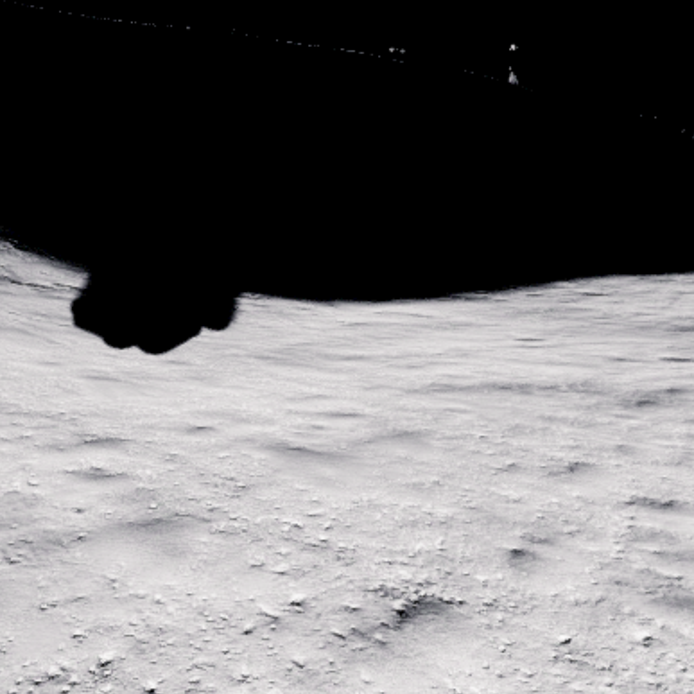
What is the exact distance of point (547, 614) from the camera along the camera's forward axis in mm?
4295

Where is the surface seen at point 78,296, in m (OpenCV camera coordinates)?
(-7.94, -1.46, 15.98)

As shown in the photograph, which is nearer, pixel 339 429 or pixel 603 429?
pixel 339 429

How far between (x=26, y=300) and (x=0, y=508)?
1163 centimetres

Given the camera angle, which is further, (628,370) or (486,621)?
(628,370)

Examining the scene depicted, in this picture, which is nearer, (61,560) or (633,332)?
(61,560)

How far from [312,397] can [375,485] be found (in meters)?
3.77

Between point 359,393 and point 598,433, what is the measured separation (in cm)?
374

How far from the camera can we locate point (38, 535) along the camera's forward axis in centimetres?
423

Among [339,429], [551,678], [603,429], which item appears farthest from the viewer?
[603,429]

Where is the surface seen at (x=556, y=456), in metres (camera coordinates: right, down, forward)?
(2.66, 1.43, 7.87)

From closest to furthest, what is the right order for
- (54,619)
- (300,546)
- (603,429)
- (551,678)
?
1. (54,619)
2. (551,678)
3. (300,546)
4. (603,429)

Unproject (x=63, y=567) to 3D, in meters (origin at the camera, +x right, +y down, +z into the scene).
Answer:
(-2.03, 1.58, 3.89)

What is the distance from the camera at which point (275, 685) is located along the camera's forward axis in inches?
126

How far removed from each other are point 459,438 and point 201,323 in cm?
948

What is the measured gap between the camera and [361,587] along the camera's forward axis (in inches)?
168

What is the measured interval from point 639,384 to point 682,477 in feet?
16.9

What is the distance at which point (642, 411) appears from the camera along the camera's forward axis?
1042cm

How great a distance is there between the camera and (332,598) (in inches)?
161

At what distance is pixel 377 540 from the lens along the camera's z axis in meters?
4.98

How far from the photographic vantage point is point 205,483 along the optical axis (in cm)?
560

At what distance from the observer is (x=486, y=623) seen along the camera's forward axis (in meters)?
4.10

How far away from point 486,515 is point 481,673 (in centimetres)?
230
